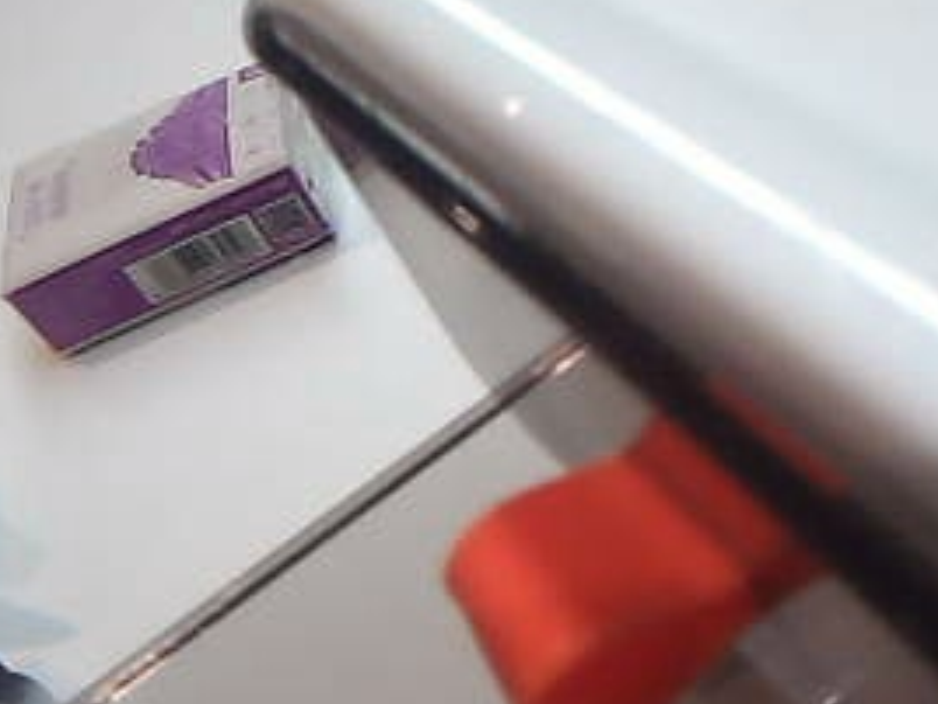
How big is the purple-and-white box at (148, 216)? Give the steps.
Real size: about 7.5 cm
Edge pixels: (0, 284), (290, 152)
Apparent size = sqrt((290 - 0)^2 + (284 - 152)^2) = 319 px
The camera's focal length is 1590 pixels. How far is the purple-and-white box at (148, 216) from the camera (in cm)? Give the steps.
Distance from the camera = focal length * real size / apparent size = 1590 * 7.5 / 319 = 37.4 cm
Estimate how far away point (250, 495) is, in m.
0.33
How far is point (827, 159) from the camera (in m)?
0.08
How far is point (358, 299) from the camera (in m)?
0.36
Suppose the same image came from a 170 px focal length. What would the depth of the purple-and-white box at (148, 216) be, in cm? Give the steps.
Distance from the camera = focal length * real size / apparent size = 170 * 7.5 / 319 = 4.0 cm
